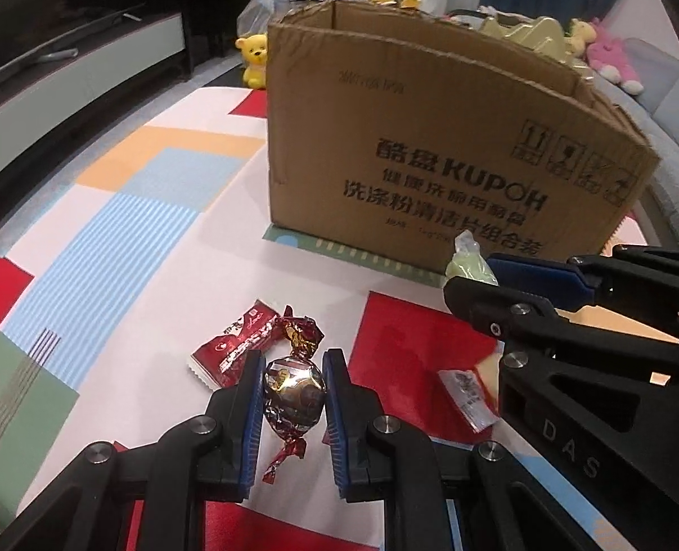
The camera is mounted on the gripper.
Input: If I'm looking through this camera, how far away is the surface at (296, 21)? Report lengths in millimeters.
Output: approximately 172 millimeters
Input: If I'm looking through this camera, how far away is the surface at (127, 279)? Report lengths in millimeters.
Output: approximately 213 millimeters
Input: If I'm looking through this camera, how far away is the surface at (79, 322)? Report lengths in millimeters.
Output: approximately 184 millimeters
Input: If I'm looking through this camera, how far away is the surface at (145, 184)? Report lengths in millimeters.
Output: approximately 280 millimeters
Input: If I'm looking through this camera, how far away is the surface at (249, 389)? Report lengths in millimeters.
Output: approximately 93 millimeters
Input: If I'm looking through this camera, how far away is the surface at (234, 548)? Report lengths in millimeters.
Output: approximately 123 millimeters
